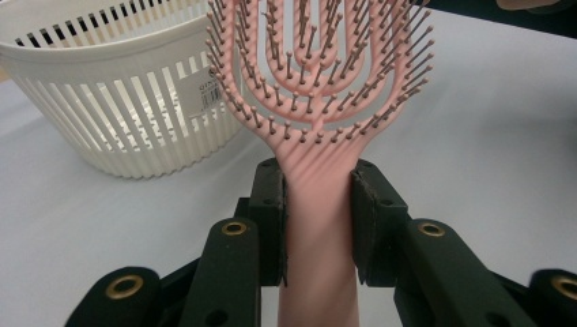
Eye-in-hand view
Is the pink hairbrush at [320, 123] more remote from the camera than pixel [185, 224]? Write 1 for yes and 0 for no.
0

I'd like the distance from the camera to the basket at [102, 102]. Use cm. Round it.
16 cm

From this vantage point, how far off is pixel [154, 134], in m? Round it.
0.18 m

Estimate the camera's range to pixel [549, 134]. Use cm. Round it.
26 cm

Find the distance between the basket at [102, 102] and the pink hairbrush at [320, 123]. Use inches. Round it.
5 in

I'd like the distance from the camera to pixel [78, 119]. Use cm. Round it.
17 cm

